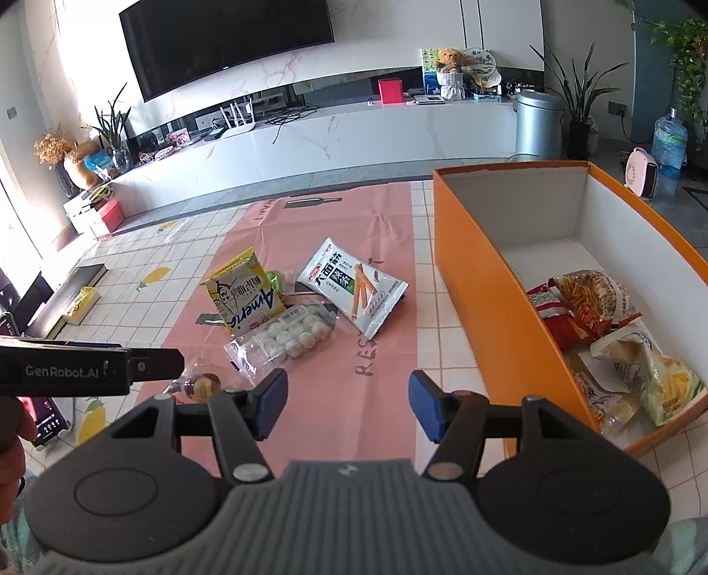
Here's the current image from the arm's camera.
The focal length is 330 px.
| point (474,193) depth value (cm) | 33 |
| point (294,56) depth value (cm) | 143 |
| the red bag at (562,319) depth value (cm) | 27 |
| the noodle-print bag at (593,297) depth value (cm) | 25 |
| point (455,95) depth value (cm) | 144 |
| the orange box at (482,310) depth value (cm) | 24 |
